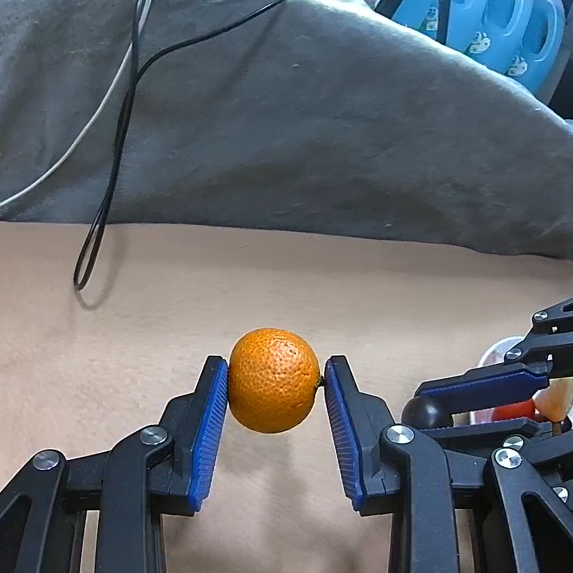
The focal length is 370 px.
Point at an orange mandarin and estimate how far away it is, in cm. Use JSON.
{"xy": [274, 380], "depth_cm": 11.0}
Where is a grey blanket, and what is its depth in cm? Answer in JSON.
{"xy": [224, 115], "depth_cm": 22.6}
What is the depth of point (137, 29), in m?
0.162
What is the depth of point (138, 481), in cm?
6.1
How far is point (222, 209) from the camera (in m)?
0.281
